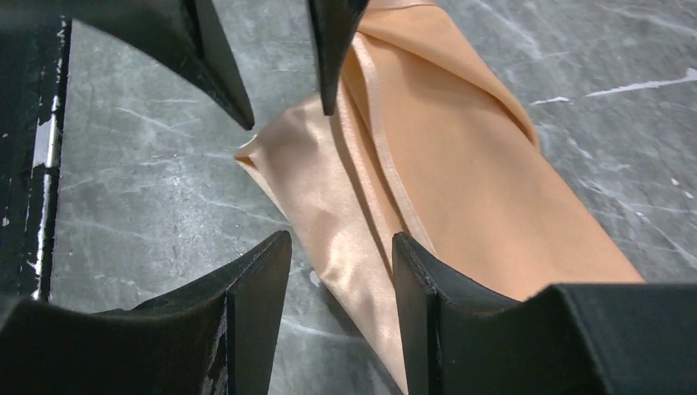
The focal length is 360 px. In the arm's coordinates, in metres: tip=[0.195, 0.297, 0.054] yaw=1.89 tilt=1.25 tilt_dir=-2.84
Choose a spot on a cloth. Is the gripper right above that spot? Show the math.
Cloth: at (422, 164)
Going straight down, the gripper lands at: (341, 260)
Offset right in the picture ≈ 0.046 m
Offset up in the picture ≈ 0.055 m
Picture right, in the arm's axes = (cos(yaw), sin(yaw)) = (cos(1.89), sin(1.89)) = (-0.314, 0.949)
Picture up, in the arm's axes = (-sin(yaw), cos(yaw)) = (-0.949, -0.314)
Move = offset right × picture right + offset up × picture up = 0.046 × (-0.314, 0.949) + 0.055 × (-0.949, -0.314) = (-0.067, 0.026) m
Goal = tip + move = (0.195, 0.297) + (-0.067, 0.026) = (0.128, 0.323) m
Distance to move = √((-0.067)² + 0.026²) = 0.072 m
Lined up (within 0.02 m)? 0.072 ≥ 0.02, so no
